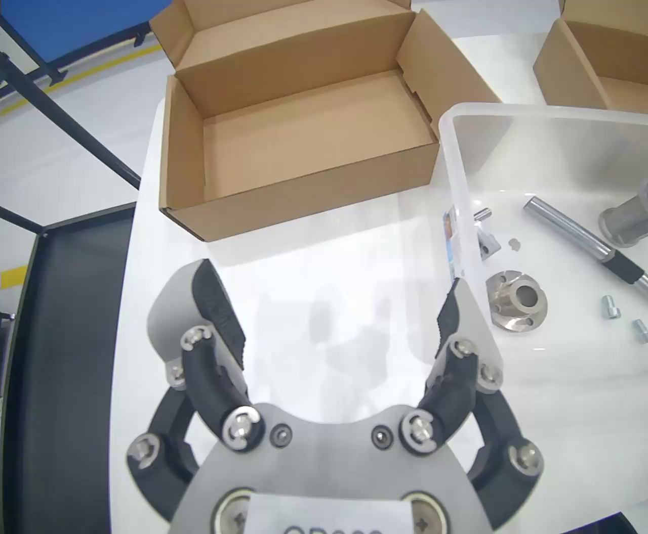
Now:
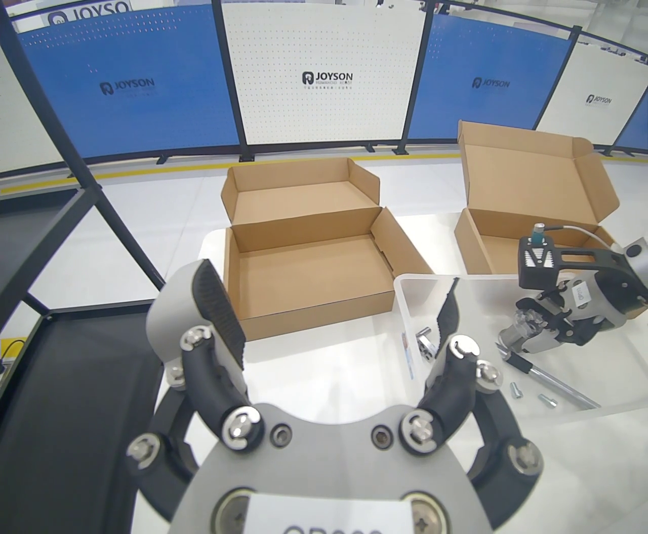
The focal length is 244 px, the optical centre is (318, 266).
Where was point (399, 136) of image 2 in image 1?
out of view
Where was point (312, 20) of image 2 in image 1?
out of view
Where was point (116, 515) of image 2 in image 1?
hidden
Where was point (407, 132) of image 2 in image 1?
out of view
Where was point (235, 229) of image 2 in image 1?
[183, 76]
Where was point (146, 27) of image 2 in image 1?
out of view
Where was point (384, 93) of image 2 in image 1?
out of view
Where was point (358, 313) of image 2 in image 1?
[375, 189]
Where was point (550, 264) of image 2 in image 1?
out of view
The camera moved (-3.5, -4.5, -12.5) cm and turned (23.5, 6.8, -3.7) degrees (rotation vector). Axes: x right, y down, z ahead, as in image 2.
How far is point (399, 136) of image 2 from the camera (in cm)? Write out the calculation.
In image 1: out of view, so can't triangulate
Estimated depth ≈ 211.5 cm
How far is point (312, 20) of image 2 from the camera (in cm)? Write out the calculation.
In image 1: out of view, so can't triangulate
Estimated depth ≈ 147.4 cm
